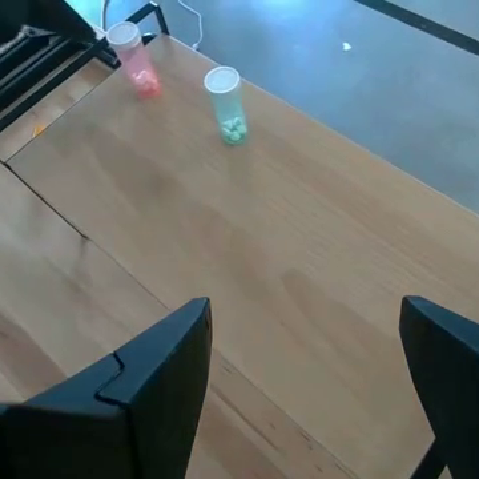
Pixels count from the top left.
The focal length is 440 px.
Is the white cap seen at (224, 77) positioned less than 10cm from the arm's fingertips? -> Nope
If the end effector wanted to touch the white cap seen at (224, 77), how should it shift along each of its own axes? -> Left by 4.6cm, then up by 5.6cm, then forward by 24.1cm
